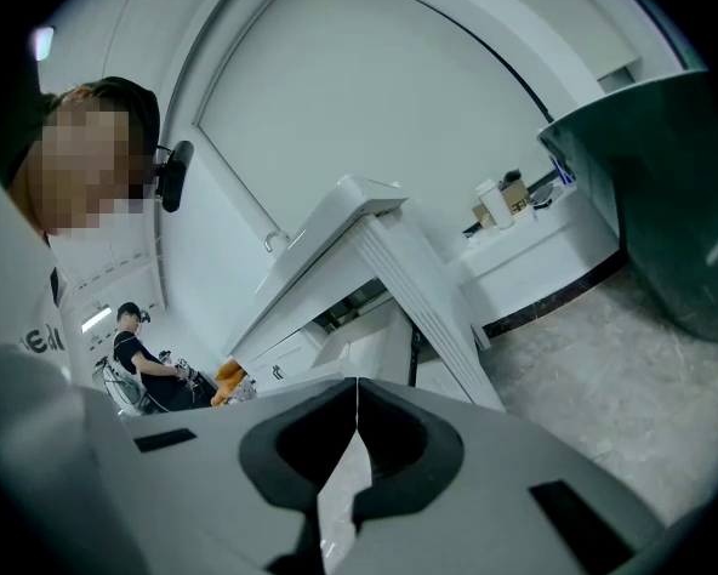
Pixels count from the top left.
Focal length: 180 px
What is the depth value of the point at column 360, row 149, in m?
0.755 metres
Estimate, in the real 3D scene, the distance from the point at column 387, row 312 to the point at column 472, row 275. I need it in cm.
47.6 centimetres
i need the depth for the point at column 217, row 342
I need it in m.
2.250 metres
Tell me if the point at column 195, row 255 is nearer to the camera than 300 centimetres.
yes
